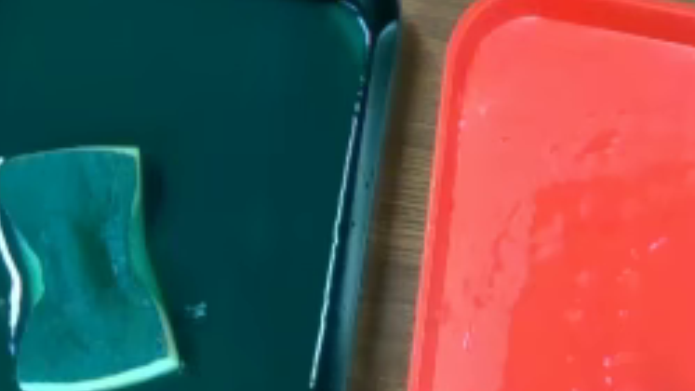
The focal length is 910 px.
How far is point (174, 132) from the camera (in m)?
0.374
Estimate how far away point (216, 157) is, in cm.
37.6
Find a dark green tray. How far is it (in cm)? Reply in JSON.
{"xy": [238, 82], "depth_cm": 38.3}
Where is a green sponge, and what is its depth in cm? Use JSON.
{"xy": [90, 275], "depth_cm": 34.7}
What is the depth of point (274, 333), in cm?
36.8
